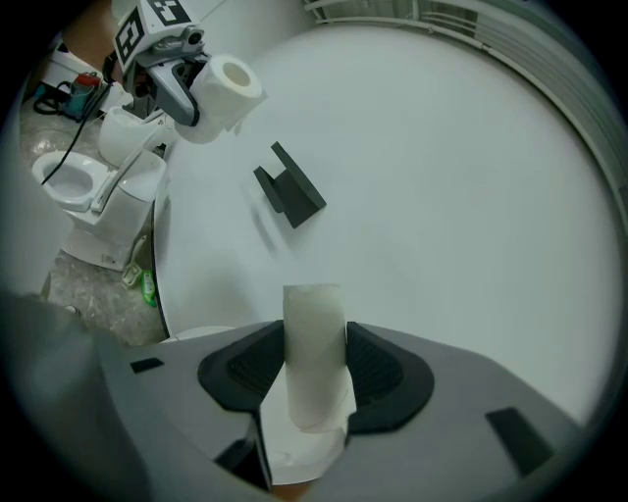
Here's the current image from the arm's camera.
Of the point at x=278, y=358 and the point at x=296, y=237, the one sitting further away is the point at x=296, y=237.
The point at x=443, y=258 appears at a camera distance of 23.4 centimeters.
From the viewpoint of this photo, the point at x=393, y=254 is 27.0 centimeters away.
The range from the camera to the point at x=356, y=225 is 30.2 centimeters.
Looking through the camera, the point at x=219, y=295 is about 40.7 centimeters away.
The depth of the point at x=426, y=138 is 26.3 centimeters.
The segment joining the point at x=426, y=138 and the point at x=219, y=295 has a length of 72.7 centimeters.
